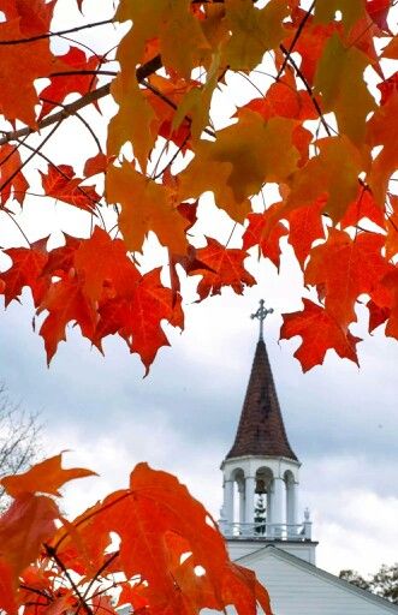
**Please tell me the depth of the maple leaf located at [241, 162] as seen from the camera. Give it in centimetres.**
about 128.9 cm

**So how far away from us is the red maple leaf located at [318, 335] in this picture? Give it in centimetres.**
about 138.9 cm

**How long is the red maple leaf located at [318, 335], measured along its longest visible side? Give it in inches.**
about 3.6 in

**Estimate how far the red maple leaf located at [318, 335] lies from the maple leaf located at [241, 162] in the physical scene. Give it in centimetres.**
about 21.7 cm

